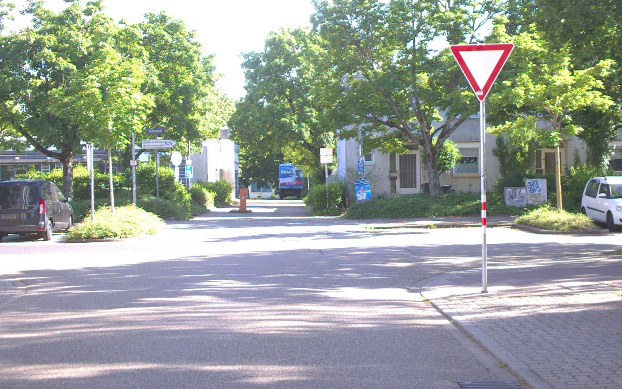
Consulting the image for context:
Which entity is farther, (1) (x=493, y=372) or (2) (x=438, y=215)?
(2) (x=438, y=215)

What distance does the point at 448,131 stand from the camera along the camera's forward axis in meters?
51.9

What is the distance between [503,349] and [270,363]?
7.11 ft

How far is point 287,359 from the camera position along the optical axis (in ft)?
31.7

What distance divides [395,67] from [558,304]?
2921 cm

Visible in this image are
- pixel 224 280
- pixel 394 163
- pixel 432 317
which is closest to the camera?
pixel 432 317

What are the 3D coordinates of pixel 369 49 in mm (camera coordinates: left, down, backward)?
(-2327, -5384, -42574)

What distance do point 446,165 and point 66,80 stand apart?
14.8 m

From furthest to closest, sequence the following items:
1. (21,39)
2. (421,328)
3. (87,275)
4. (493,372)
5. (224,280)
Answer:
(21,39) > (87,275) > (224,280) > (421,328) > (493,372)

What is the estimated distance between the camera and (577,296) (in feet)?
43.6

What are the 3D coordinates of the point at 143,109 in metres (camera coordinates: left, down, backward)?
(4.98, -2.44, -33.48)

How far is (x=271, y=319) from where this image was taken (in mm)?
12421

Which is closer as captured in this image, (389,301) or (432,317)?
(432,317)

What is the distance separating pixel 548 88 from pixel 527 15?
9.00 metres

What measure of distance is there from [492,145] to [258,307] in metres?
39.8

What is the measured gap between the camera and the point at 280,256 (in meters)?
22.0

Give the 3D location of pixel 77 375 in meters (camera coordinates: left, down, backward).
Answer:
(1.86, 1.48, -8.93)

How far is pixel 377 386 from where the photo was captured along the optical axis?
27.3 ft

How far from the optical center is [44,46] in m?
38.4

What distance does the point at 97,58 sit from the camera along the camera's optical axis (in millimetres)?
39399

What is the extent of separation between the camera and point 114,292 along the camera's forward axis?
15.8 m

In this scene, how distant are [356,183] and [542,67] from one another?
61.6 ft

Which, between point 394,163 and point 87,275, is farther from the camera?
point 394,163
